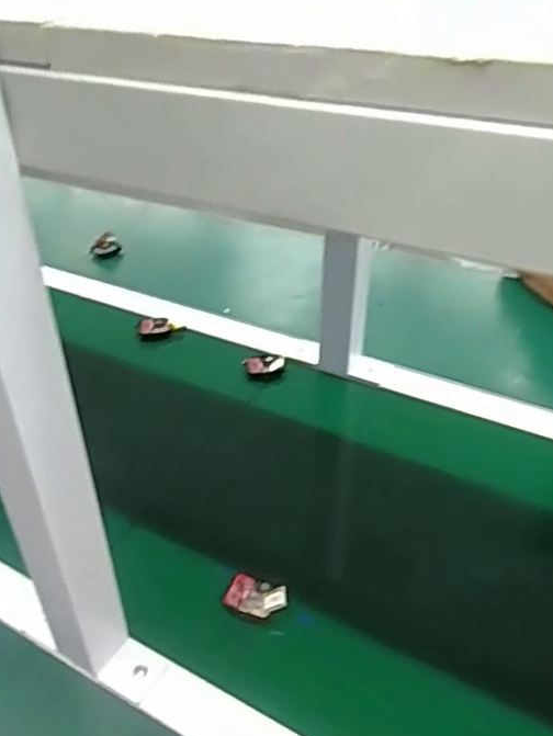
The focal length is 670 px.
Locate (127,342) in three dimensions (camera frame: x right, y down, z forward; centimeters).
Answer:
(-19.5, -3.2, 86.9)

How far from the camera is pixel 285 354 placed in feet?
2.66

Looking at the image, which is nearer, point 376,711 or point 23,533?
point 23,533

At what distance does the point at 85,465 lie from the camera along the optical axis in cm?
39.1

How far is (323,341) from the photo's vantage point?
77.8 cm

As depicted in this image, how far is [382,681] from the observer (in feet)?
1.52

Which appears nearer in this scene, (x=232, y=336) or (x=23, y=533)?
(x=23, y=533)

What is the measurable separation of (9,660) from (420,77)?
97.0cm

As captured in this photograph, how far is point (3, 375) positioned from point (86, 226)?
766mm

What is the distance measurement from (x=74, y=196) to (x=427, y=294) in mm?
541

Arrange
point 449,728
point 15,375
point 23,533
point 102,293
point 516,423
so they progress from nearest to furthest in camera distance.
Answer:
point 15,375
point 23,533
point 449,728
point 516,423
point 102,293

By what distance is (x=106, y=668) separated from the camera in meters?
0.47

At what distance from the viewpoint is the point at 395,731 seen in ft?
1.48

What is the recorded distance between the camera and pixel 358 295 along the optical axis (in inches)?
28.91

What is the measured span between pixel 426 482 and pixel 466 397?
0.17 m

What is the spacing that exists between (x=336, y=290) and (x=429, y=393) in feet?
0.53

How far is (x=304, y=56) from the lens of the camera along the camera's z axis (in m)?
0.21

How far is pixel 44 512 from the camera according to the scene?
1.234ft

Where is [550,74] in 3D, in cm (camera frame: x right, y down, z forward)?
(7.2, -7.7, 18.9)

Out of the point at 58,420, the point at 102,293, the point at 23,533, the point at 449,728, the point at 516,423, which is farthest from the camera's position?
the point at 102,293

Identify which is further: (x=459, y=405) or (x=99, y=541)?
(x=459, y=405)

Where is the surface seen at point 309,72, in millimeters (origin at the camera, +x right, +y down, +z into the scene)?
(10, -90, 214)

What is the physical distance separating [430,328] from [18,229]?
0.69 metres
